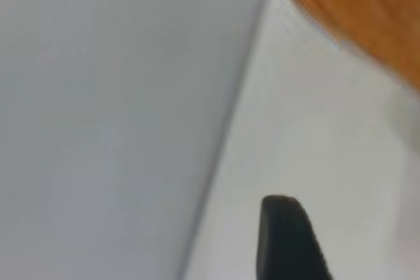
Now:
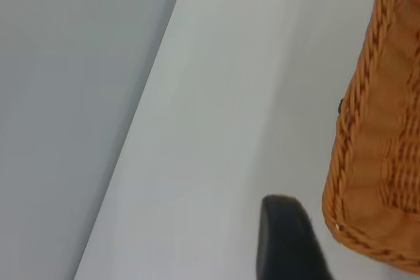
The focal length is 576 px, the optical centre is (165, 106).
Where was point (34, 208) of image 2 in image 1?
[124, 250]
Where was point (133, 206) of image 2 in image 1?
[225, 248]
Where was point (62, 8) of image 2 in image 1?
[148, 47]
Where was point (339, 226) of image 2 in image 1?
out of view
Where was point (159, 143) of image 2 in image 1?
[250, 181]
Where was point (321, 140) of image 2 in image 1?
out of view
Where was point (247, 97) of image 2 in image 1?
[344, 131]
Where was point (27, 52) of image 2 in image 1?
[115, 93]
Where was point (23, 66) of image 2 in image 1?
[111, 107]
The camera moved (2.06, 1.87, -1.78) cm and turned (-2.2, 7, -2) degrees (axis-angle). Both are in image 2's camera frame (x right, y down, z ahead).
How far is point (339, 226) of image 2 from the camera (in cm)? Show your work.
Match in image 1: out of view, so can't triangulate
Depth ≈ 46.2 cm
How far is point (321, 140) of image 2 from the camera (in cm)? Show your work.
Match in image 1: out of view, so can't triangulate
Depth ≈ 62.0 cm
